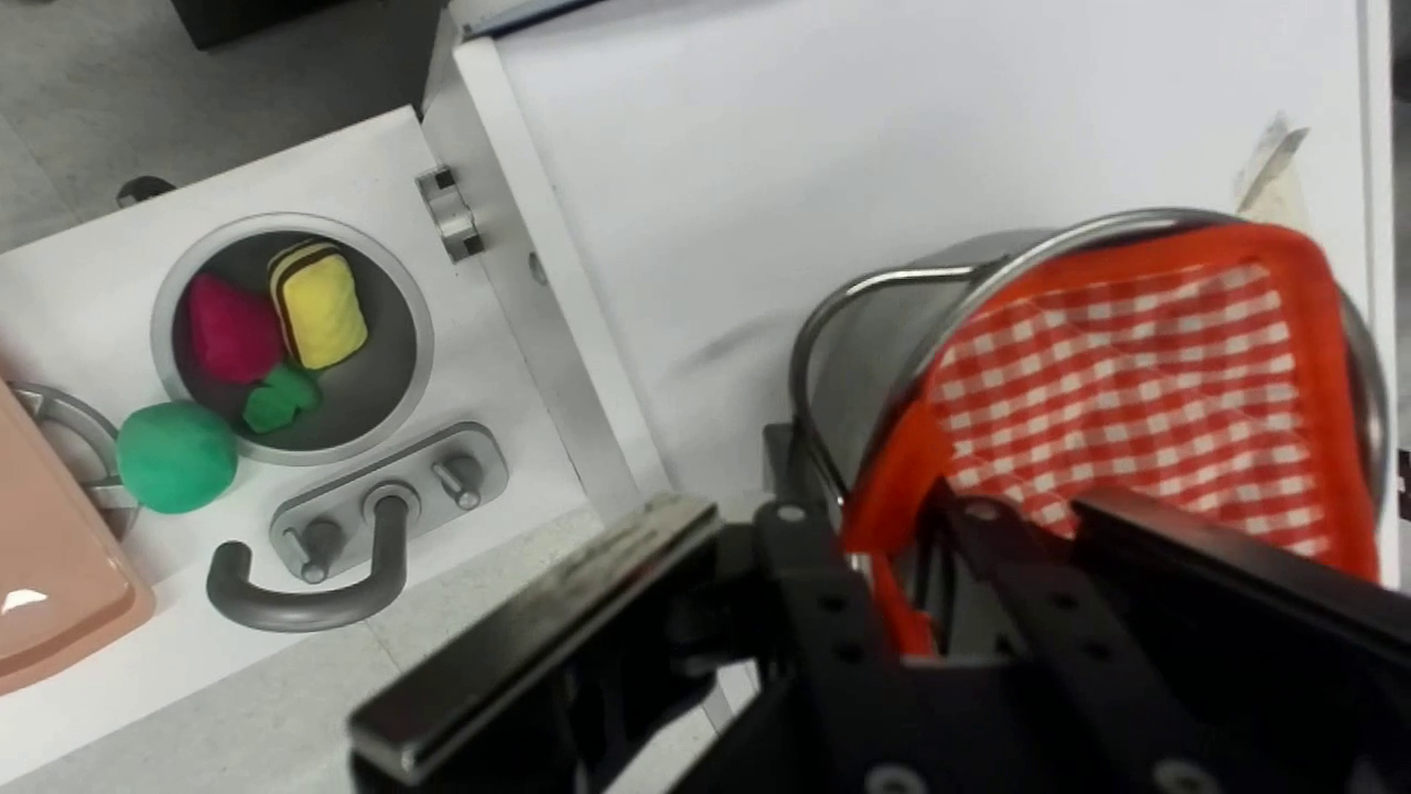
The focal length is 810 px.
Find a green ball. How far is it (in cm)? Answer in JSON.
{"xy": [173, 437], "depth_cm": 47.5}
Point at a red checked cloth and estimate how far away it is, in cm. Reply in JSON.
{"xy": [1143, 371], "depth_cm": 17.6}
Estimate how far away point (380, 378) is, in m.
0.57
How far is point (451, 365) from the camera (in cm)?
56.1
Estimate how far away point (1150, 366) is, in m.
0.18
